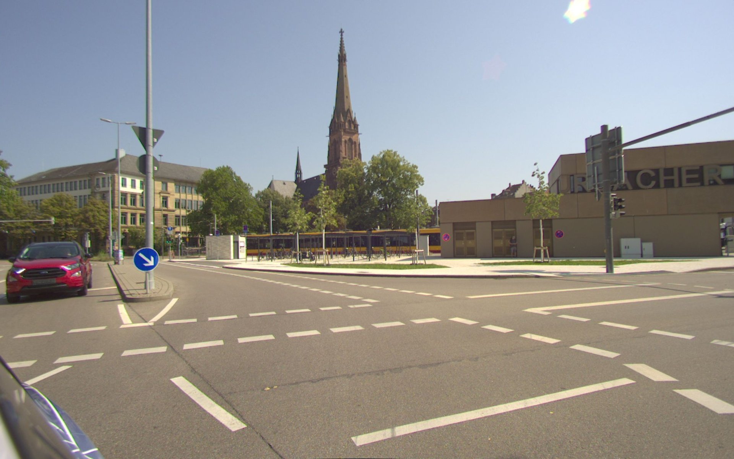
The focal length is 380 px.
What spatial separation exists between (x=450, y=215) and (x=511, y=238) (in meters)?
5.02

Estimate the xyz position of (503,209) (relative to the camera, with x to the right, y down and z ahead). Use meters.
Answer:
(11.08, -1.42, 29.80)

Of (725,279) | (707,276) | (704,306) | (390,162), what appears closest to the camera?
(704,306)

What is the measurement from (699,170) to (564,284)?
22640mm

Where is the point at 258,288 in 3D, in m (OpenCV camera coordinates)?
(-3.06, 1.76, 11.37)

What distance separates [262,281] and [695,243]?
1121 inches

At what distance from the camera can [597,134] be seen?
17.2 meters

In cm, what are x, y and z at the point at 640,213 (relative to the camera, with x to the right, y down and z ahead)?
(1950, -98, 2665)

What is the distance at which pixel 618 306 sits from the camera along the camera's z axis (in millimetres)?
7660

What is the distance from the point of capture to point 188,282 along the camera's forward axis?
45.4 feet

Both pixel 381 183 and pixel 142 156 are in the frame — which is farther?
pixel 381 183

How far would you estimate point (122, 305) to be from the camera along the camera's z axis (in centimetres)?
868

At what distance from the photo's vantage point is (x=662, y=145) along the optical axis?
26.3m

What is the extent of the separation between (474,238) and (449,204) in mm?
3345

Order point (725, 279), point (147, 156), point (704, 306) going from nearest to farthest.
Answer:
point (704, 306) < point (147, 156) < point (725, 279)

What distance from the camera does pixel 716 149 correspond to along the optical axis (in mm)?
25301

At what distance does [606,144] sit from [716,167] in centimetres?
1600

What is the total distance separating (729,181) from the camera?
2961 centimetres

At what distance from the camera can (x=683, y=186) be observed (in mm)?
25883

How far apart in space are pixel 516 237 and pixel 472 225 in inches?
136

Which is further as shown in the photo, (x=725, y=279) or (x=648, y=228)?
(x=648, y=228)

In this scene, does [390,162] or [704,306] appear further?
[390,162]

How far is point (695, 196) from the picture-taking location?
84.0 ft
